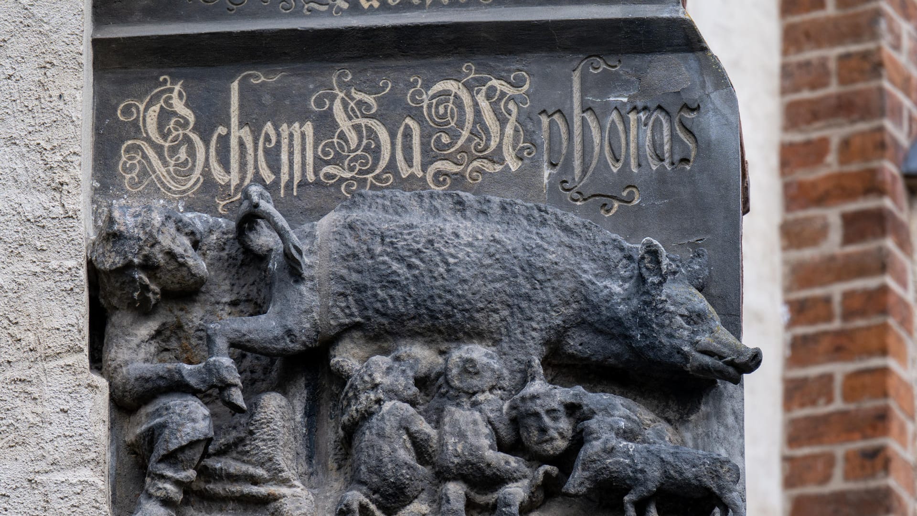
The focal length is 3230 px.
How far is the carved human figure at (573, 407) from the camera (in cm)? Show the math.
Edge pixels: (527, 375), (679, 442)
True span: about 35.9 cm
Span in pixels = sqrt((679 - 527)^2 + (442 - 375)^2) = 166 px
Distance = focal length * true span / span in pixels = 3230 * 35.9 / 166 = 698.5 cm
